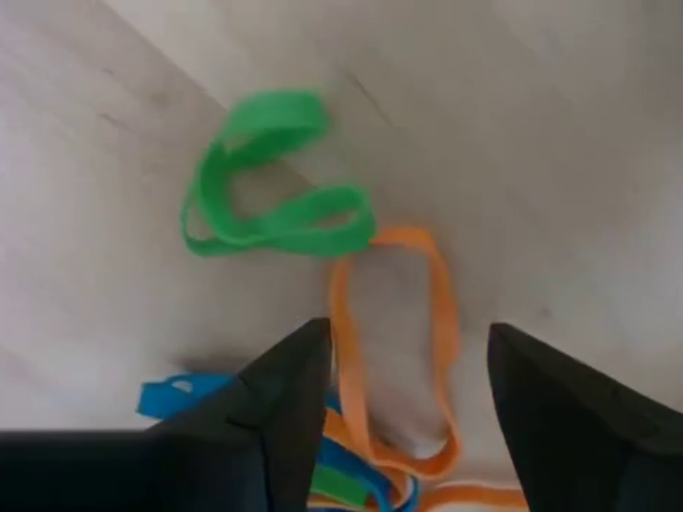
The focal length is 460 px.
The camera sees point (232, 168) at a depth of 3.6in.
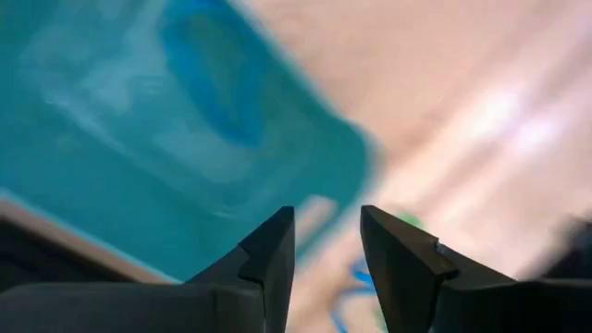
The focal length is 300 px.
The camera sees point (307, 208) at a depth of 7.9in.
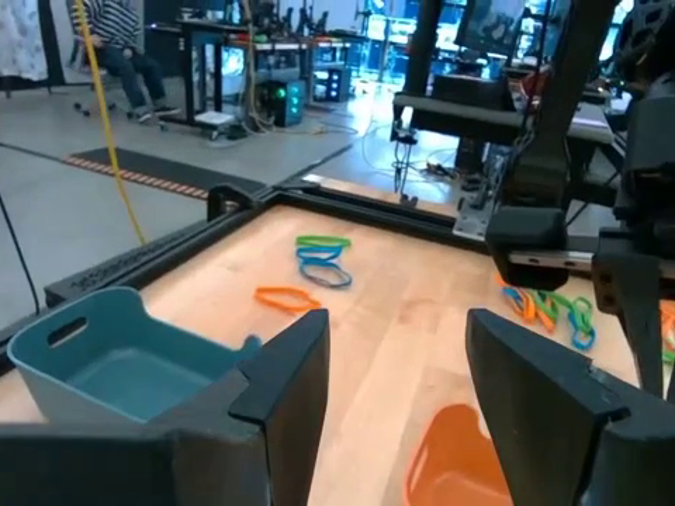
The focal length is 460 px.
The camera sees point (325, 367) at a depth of 3.7in.
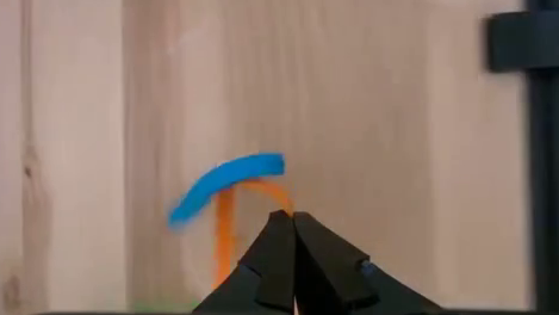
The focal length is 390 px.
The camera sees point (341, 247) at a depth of 3.2in.
